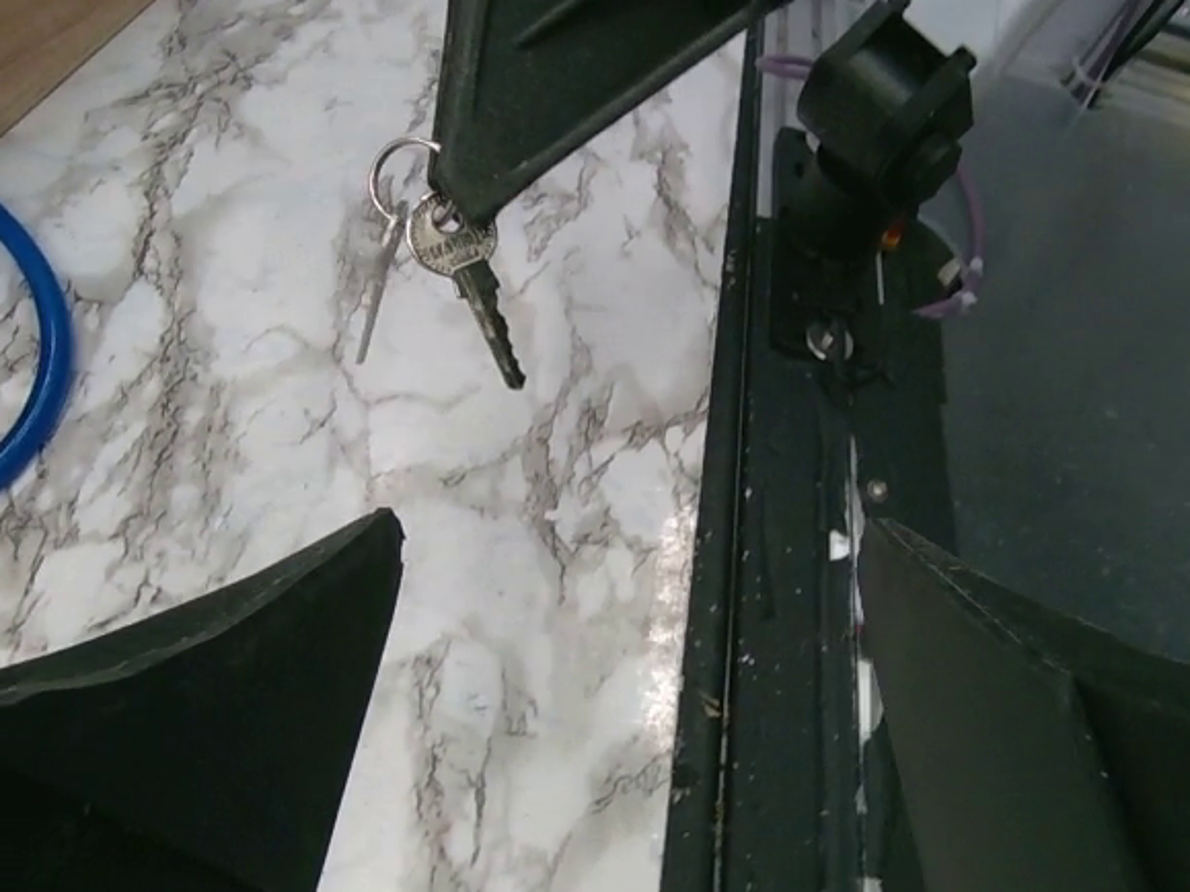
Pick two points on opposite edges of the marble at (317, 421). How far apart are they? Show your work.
Physical span ≈ 29.8 cm
Opposite edges: (75, 398), (699, 458)
Span in pixels = √((699 - 75)² + (458 - 398)²) = 627 px
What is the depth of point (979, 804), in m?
0.093
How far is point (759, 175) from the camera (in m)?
0.555
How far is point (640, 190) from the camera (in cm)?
52.1
